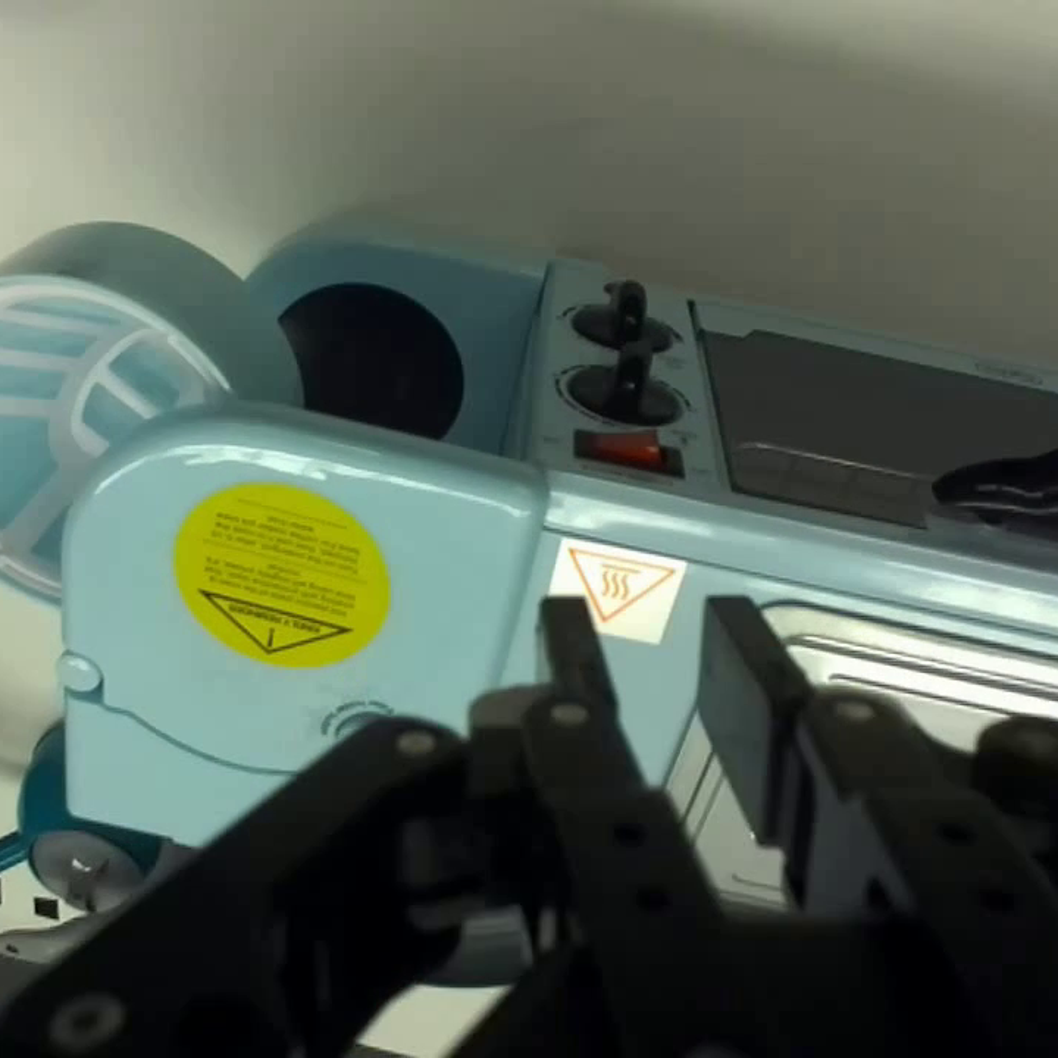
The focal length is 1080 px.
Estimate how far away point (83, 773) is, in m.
0.37
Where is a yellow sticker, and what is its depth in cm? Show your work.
Location: (284, 582)
Opposite edges: (175, 576), (387, 576)
Size in the image = 387 - 175 = 212 px
Real size: about 6.4 cm
Depth = focal length * real size / size in the image = 1080 * 6.4 / 212 = 32.6 cm
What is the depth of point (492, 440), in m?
0.46
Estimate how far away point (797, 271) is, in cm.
45.2
